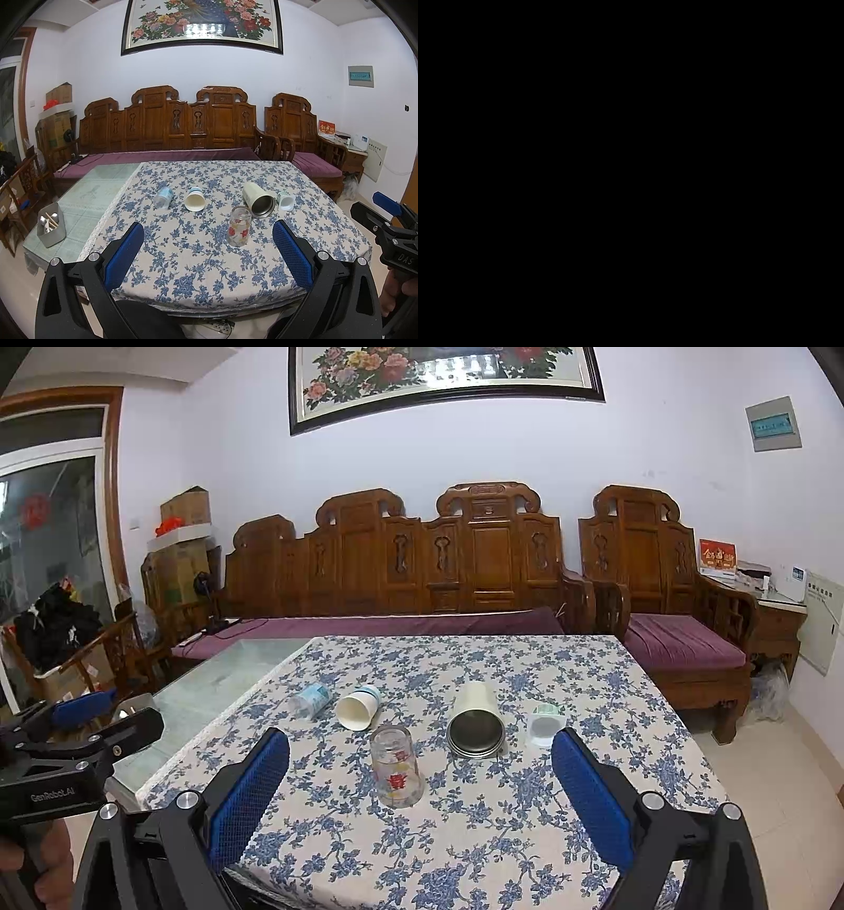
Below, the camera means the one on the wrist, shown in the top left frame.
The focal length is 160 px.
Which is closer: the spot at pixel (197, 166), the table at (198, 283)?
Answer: The table at (198, 283).
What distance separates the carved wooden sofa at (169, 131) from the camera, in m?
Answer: Roughly 1.556 meters.
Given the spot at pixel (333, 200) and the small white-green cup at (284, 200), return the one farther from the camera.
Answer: The spot at pixel (333, 200).
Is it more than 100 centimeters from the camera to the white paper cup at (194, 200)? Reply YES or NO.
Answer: NO.
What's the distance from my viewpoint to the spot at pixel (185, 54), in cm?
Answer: Roughly 130.0 centimeters.
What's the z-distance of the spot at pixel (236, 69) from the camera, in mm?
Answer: Roughly 1390 millimeters.
